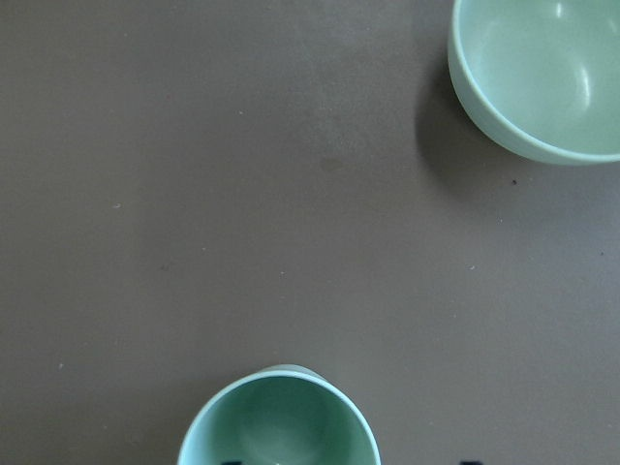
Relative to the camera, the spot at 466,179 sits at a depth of 26.8 cm.
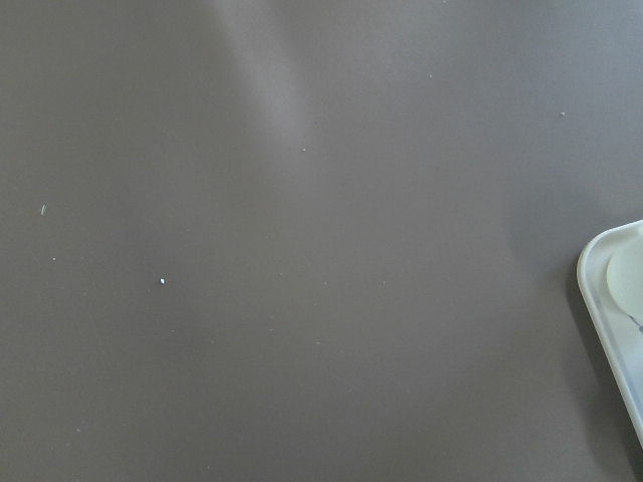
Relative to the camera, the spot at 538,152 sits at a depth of 35.6 cm.
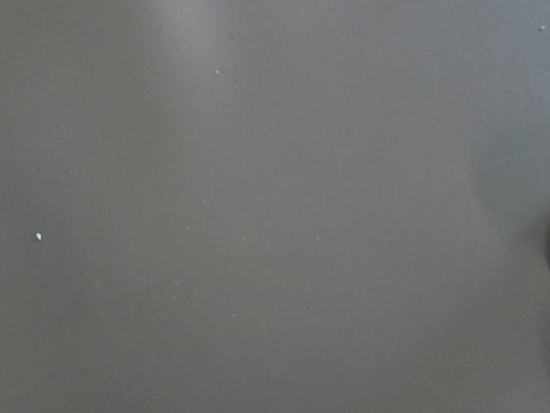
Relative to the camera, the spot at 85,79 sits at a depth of 33.0 cm.
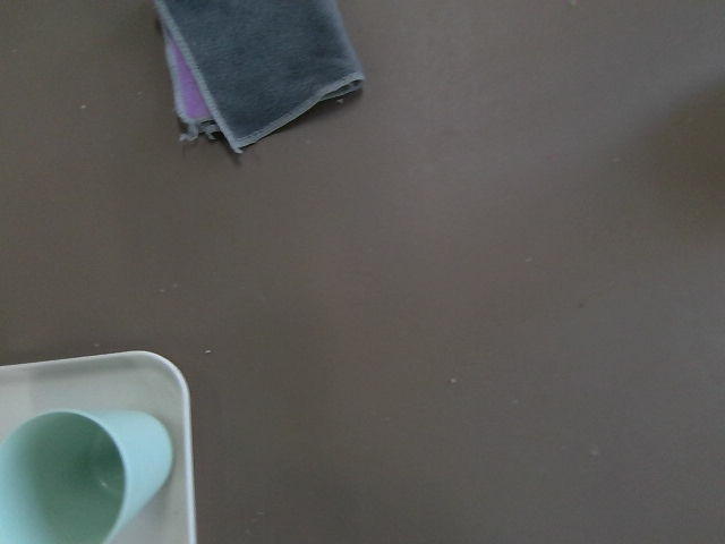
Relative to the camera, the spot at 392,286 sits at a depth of 35.2 cm.
